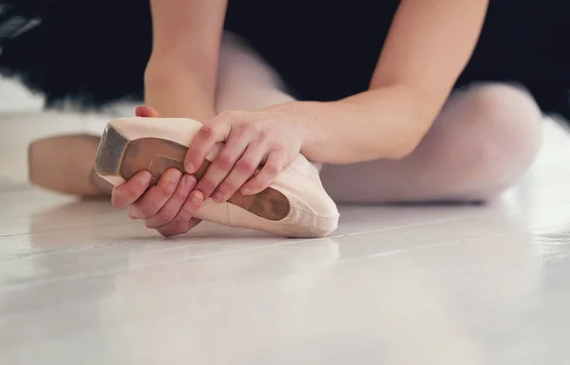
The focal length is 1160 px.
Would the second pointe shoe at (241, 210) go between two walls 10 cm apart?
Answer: Yes
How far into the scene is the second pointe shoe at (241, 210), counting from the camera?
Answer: ~103.7 cm
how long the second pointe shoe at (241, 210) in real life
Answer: ~22.0 cm
